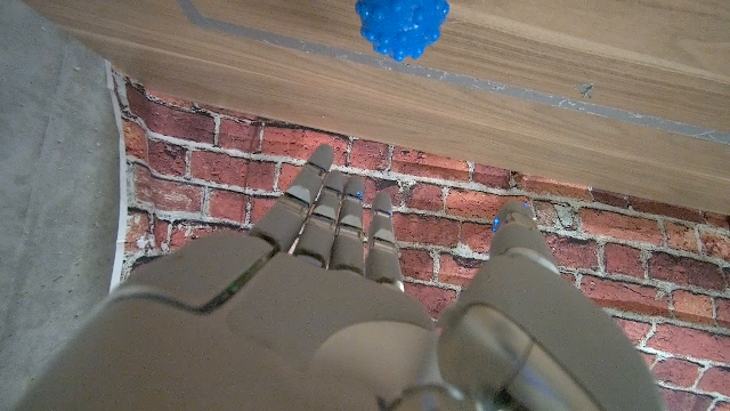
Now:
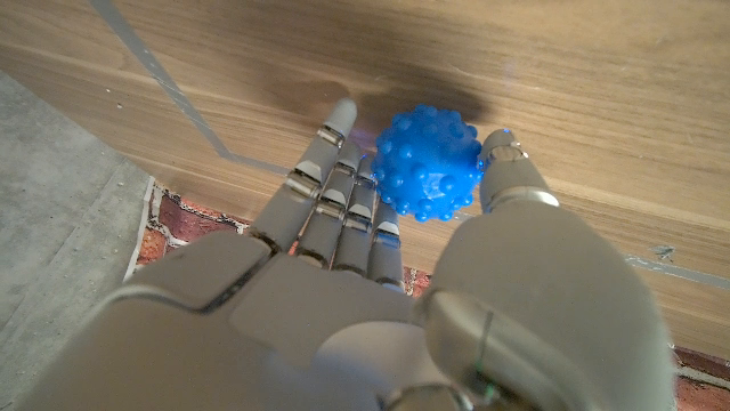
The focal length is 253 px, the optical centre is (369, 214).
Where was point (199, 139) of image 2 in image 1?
[164, 0]
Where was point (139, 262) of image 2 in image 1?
[128, 153]
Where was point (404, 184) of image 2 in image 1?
[384, 18]
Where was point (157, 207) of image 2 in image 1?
[125, 96]
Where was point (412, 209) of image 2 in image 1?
[391, 44]
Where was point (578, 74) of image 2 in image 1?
out of view
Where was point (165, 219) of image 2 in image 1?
[137, 111]
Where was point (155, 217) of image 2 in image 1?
[127, 107]
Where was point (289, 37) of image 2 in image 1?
out of view
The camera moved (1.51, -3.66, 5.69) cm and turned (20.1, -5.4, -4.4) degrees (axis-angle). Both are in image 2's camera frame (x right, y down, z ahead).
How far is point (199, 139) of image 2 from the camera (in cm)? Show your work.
Same point in image 1: (164, 0)
Lens distortion: small, but non-square pixels can throw off triangulation
Depth ≈ 27.0 cm
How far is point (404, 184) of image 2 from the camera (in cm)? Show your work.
Same point in image 1: (384, 18)
Lens distortion: small, but non-square pixels can throw off triangulation
Depth ≈ 12.7 cm
